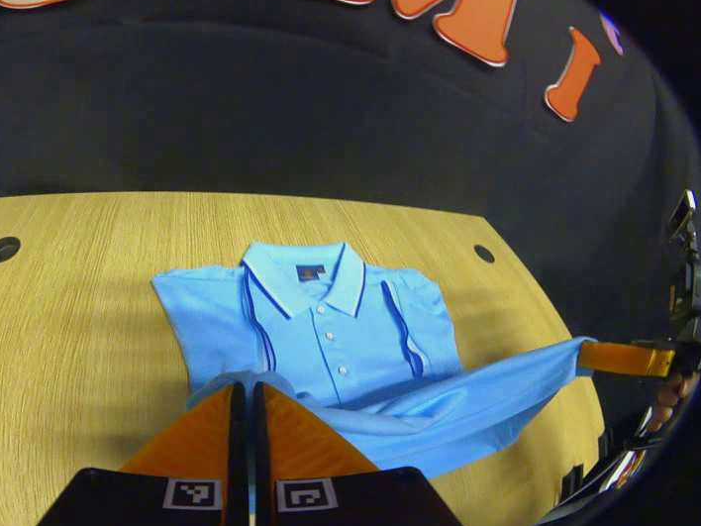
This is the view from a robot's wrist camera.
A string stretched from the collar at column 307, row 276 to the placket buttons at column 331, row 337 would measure 4 inches.
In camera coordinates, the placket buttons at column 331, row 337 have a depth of 14 inches.
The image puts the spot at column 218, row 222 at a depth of 17 inches.
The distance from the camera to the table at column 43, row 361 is 7 inches.
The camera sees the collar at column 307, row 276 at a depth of 16 inches.
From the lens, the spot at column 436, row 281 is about 20 inches away.
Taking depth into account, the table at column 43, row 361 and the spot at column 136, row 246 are 8 inches apart.
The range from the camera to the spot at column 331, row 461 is 3 inches.
